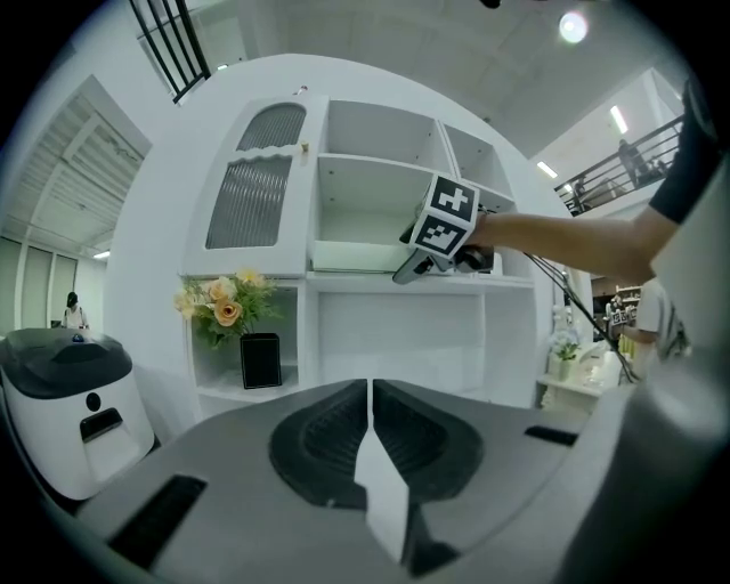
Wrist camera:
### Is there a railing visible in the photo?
Yes, there is.

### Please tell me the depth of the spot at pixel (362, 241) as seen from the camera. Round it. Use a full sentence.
The estimated depth of the spot at pixel (362, 241) from the camera is 60 centimeters.

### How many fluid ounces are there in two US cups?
16 fluid ounces

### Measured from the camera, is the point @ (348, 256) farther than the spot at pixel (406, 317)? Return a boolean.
false

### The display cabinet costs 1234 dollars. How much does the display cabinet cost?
1234 dollars

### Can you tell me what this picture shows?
A fisheye view from a gripper shows a white cabinet with open shelves, a vase of flowers, and a person's arm reaching in with a handheld device that has black-and-white square markers on it.

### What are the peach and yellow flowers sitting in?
The flowers are in a black vase.

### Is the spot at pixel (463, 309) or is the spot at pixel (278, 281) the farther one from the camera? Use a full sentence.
In this photo, of the spot at pixel (463, 309) and the spot at pixel (278, 281), the more distant one is the spot at pixel (463, 309).

